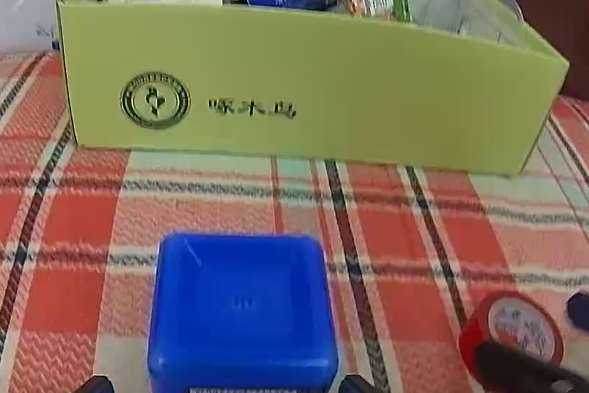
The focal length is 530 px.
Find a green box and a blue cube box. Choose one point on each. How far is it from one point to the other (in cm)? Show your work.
Green box: pixel (239, 78), depth: about 25.6 cm
Blue cube box: pixel (242, 360), depth: about 14.5 cm
Offset in the image plane: about 11.9 cm
Depth offset = 25.6 - 14.5 = 11.1 cm
Distance = sqrt(offset in the image plane^2 + depth offset^2) = sqrt(11.9^2 + 11.1^2) = 16.3 cm
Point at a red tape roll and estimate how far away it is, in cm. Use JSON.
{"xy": [511, 319], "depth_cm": 20.5}
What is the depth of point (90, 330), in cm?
21.1
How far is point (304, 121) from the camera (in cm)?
27.8
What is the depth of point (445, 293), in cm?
23.9
